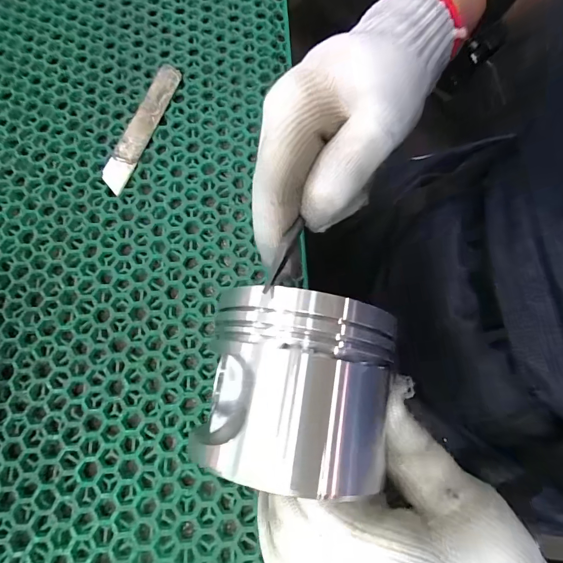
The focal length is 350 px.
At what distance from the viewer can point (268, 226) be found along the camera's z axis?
0.475ft

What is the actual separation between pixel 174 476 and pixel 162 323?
8.2 centimetres

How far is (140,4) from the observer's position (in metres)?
0.270

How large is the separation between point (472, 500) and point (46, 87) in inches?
13.66

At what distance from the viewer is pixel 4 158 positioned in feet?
0.775

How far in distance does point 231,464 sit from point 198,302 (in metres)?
0.111

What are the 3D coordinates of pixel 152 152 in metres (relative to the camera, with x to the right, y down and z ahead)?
(-0.087, -0.087, 0.234)

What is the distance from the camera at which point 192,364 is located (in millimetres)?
203

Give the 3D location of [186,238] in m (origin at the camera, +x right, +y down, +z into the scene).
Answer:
(-0.060, -0.027, 0.218)

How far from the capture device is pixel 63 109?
0.805 feet

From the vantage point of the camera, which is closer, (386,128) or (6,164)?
(386,128)

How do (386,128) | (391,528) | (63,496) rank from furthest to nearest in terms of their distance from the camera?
(63,496) → (386,128) → (391,528)

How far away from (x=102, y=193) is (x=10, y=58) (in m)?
0.140

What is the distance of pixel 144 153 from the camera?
9.29 inches

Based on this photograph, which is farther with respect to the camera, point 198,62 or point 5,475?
point 198,62

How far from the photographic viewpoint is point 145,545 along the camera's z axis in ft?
0.569

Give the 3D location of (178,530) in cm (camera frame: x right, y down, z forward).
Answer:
(-5.2, 12.6, 17.6)

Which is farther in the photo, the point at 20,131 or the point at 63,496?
the point at 20,131

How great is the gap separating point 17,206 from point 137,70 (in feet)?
0.419

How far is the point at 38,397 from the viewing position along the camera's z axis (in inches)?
7.59

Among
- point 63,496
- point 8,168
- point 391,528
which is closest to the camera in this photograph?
point 391,528

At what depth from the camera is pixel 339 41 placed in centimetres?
15.6

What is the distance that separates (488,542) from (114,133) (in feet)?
0.966
